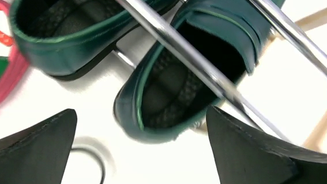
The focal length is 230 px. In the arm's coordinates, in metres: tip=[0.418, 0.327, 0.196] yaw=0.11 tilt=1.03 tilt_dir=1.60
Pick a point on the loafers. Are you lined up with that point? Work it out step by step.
Loafers: at (222, 23)
Going straight down, the gripper lands at: (137, 113)
Offset right in the image ≈ 0.077 m
Offset up in the image ≈ 0.079 m
Image right, in the arm's axes = (cos(yaw), sin(yaw)) = (cos(0.11), sin(0.11)) = (0.994, 0.110)
Image up, in the arm's axes = (-sin(yaw), cos(yaw)) = (-0.110, 0.994)
Move = offset right * image right + offset up * image up = 0.077 * (0.994, 0.110) + 0.079 * (-0.110, 0.994) = (0.068, 0.087) m
New position = tip + move = (0.418, 0.327) + (0.068, 0.087) = (0.486, 0.414) m
Length of the move = sqrt(0.068^2 + 0.087^2) = 0.110 m
Lined up (within 0.02 m)? 0.110 >= 0.02, so no
